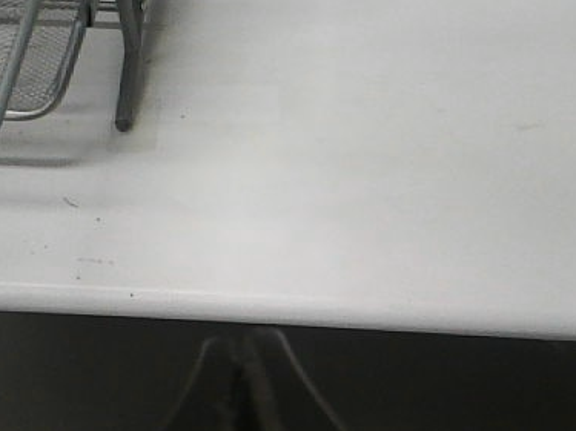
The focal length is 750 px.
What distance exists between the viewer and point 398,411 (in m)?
1.060

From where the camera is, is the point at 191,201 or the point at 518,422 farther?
the point at 518,422

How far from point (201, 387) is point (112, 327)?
38.51 inches

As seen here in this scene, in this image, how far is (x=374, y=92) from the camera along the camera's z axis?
0.472 meters

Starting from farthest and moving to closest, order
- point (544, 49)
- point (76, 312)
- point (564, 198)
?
point (544, 49) > point (564, 198) > point (76, 312)

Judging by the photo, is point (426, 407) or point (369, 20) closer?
point (369, 20)

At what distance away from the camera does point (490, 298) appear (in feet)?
1.318

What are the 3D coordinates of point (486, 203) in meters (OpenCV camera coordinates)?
(0.110, -0.007, 0.430)

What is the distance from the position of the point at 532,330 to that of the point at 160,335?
0.663m

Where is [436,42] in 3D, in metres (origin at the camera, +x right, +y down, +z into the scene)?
(0.095, -0.112, 0.492)

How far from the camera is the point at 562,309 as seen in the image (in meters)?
0.399

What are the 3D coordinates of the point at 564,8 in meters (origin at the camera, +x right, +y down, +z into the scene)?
(0.179, -0.135, 0.505)

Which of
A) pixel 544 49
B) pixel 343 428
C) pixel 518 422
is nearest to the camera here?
pixel 343 428

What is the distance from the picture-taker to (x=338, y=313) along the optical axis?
400 mm

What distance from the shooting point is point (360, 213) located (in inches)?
16.83

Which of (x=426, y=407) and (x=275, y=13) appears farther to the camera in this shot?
(x=426, y=407)

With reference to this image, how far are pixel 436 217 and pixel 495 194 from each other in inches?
1.44

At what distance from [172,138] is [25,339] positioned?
0.720 m

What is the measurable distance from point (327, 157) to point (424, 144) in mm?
57

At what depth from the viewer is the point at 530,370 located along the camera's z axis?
1.087 m

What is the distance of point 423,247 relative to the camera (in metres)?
0.416

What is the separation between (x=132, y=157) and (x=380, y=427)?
716 millimetres

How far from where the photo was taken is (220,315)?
40.4cm
